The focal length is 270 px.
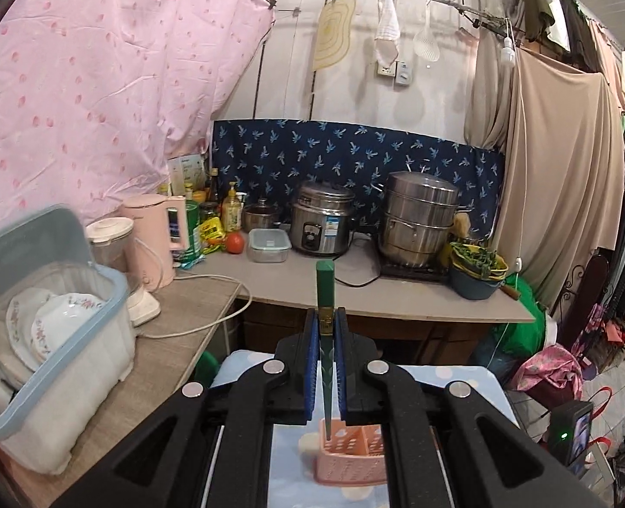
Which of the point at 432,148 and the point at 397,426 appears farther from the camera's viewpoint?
the point at 432,148

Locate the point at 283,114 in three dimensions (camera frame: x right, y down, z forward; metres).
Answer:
(-0.148, -0.678, 1.167)

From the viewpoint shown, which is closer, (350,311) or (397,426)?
(397,426)

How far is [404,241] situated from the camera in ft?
2.92

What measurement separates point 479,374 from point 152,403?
0.74 meters

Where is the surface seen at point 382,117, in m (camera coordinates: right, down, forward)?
(0.334, -0.662, 1.134)

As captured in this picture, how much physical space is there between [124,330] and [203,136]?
1.00 m

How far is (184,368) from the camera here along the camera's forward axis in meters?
0.44

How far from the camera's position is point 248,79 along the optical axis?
43.27 inches

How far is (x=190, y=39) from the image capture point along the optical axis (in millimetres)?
671

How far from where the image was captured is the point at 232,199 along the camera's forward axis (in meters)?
1.07

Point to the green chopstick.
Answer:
(325,294)

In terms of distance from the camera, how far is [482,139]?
1032 mm

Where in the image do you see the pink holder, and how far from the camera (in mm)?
(351,458), 253 mm

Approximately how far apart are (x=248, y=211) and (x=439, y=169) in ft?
2.96

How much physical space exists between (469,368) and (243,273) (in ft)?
2.43

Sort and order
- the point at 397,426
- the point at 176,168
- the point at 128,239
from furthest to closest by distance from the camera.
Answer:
1. the point at 176,168
2. the point at 128,239
3. the point at 397,426

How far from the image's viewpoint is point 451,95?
1.04m

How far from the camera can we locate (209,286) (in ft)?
2.33
